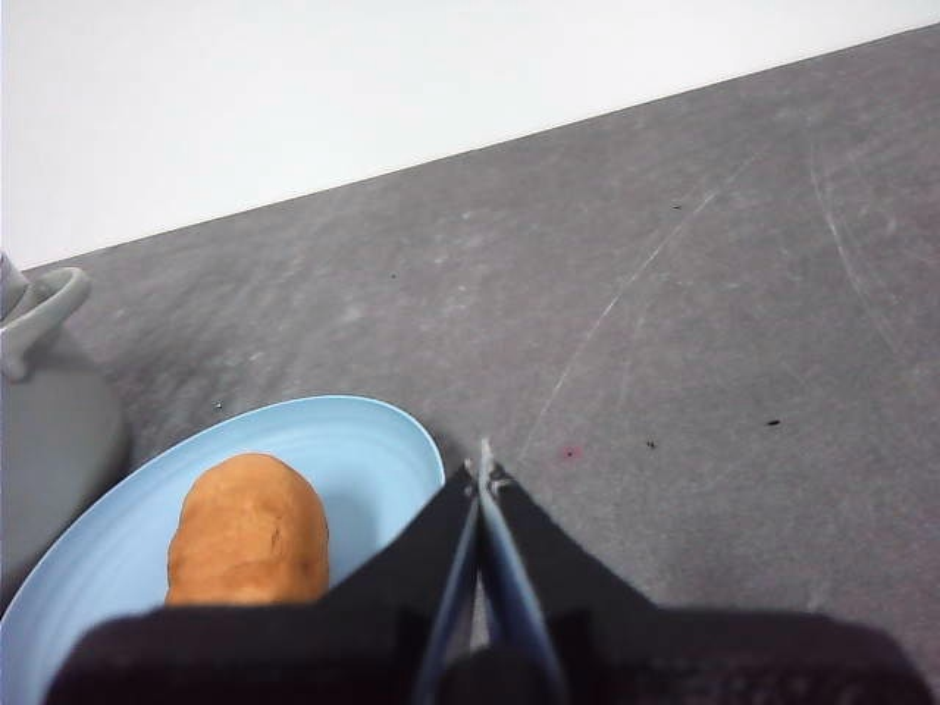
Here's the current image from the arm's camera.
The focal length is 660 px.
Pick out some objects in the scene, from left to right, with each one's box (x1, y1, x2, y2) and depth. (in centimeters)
1. light blue plate: [0, 397, 444, 705], 32.9 cm
2. gray pot: [0, 256, 129, 610], 33.1 cm
3. orange bread roll: [166, 454, 329, 605], 24.0 cm

